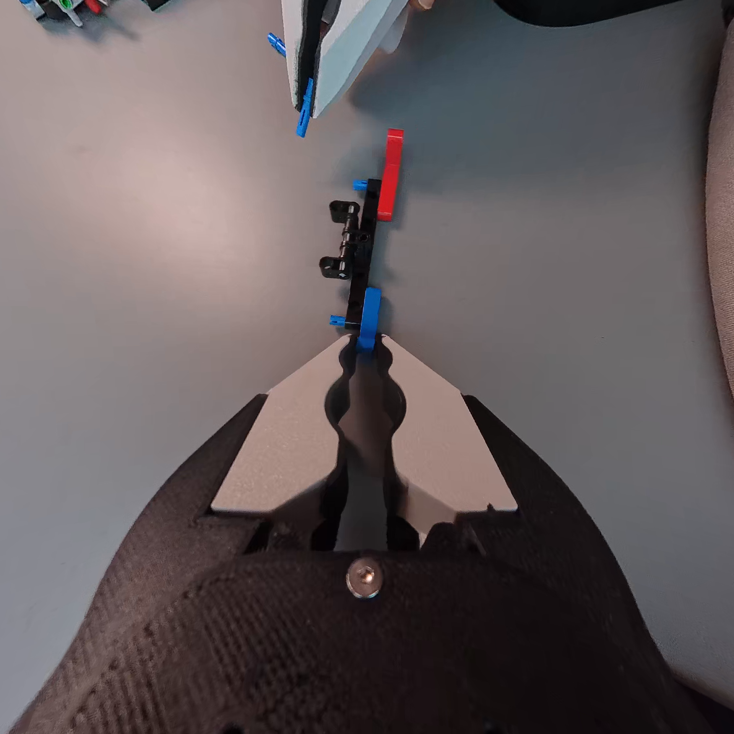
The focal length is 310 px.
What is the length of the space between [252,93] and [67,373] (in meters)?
0.199

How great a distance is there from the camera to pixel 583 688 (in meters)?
0.040

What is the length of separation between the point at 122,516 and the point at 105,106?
251 millimetres

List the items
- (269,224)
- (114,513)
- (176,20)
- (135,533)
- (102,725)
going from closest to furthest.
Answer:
(102,725)
(135,533)
(114,513)
(269,224)
(176,20)

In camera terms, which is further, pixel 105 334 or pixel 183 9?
pixel 183 9

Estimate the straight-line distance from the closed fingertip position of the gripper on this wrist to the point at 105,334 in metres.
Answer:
0.141

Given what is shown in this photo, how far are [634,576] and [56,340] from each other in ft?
0.984

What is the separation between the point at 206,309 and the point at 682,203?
0.261 meters

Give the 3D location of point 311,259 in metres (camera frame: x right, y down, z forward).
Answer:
(-0.031, -0.059, 0.169)

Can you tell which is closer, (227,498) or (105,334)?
(227,498)

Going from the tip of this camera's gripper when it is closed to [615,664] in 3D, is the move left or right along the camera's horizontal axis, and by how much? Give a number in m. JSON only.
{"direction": "right", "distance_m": 0.034}

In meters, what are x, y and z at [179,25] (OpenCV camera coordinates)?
(-0.128, -0.233, 0.210)

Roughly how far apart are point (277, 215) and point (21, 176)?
0.542 feet

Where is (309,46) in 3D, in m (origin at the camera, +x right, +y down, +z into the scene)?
(-0.026, -0.149, 0.142)

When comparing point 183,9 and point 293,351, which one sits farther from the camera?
point 183,9

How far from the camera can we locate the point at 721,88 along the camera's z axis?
16.5 centimetres

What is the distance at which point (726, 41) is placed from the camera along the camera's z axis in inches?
6.60

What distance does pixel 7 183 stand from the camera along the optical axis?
18.9 cm

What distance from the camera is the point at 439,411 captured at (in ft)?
0.294

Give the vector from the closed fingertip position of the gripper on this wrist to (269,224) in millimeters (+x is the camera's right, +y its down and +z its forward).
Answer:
(-55, -67, 22)

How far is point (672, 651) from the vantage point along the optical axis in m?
0.123

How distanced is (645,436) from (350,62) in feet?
0.716

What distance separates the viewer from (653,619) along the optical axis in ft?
0.414

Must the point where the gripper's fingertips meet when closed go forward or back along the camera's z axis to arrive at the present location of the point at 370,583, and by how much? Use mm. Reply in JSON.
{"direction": "back", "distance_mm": 100}

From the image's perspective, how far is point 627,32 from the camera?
0.190 metres

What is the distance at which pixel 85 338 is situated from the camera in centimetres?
16.6

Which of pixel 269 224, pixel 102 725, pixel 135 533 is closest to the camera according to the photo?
pixel 102 725
